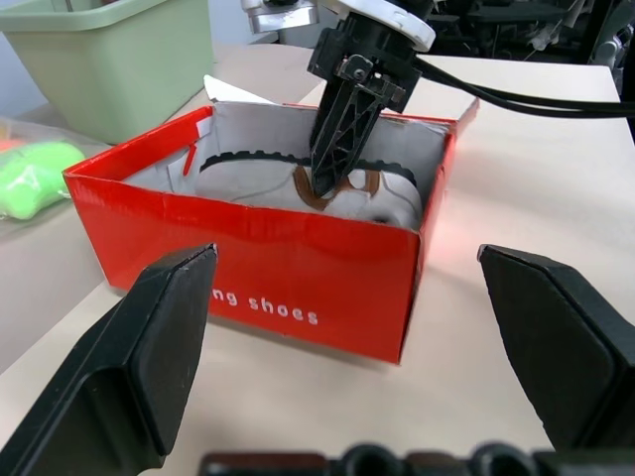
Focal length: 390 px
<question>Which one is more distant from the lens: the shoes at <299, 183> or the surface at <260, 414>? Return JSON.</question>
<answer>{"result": "shoes at <299, 183>"}</answer>
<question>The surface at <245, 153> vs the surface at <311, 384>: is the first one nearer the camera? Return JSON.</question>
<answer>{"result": false}</answer>
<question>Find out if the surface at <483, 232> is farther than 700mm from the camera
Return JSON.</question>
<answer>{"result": false}</answer>
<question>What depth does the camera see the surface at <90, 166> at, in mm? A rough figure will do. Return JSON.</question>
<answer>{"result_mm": 210}</answer>
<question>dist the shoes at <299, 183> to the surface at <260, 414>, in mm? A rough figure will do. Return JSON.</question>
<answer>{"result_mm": 132}</answer>
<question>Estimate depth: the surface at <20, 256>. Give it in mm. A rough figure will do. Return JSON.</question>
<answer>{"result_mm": 296}</answer>
